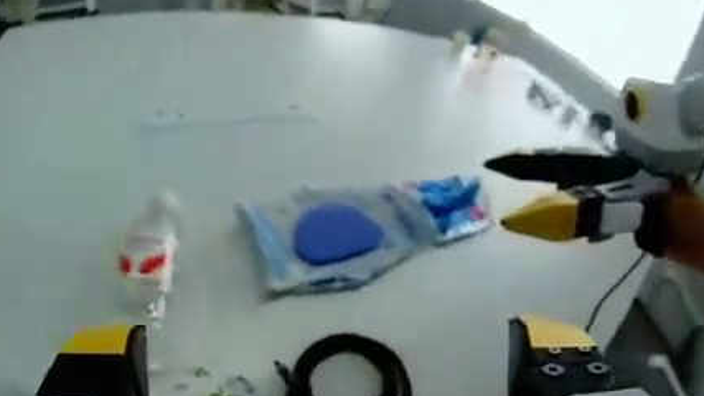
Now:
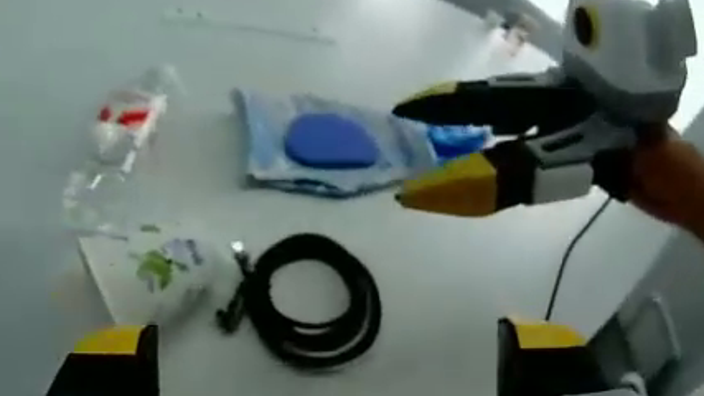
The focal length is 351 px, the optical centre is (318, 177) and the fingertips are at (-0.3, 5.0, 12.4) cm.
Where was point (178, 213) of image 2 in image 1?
[217, 345]
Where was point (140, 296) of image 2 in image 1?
out of view
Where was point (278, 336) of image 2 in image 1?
out of view
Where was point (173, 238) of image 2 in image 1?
[225, 377]
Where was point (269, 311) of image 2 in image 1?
out of view
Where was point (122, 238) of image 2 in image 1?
[182, 386]
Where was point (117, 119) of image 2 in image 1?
[139, 268]
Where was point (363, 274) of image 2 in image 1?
[390, 357]
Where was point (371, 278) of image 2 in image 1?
[397, 357]
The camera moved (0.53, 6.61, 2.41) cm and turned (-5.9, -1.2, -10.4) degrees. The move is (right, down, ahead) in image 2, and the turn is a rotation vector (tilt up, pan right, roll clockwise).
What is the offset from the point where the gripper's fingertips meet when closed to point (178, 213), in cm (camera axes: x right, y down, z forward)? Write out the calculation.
In image 1: (217, 345)
Lens distortion: too large to triangulate
Depth by eye ≈ 26.8 cm
Right of the camera ≈ -11.3 cm
Down from the camera ≈ 2.9 cm
From the fingertips = (right, down, depth) − fingertips = (-11.3, 2.9, 26.8) − (-0.3, 5.0, 12.4) = (-11.0, -2.1, 14.4) cm
If I closed now, would that point be between the fingertips? no
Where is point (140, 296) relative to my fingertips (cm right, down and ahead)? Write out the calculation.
In image 1: out of view, so can't triangulate
Depth by eye ≈ 16.6 cm
Right of the camera ≈ -9.7 cm
Down from the camera ≈ 6.5 cm
From the fingertips = (right, down, depth) − fingertips = (-9.7, 6.5, 16.6) − (-0.3, 5.0, 12.4) = (-9.4, 1.5, 4.2) cm
If I closed now, would that point be between the fingertips? no
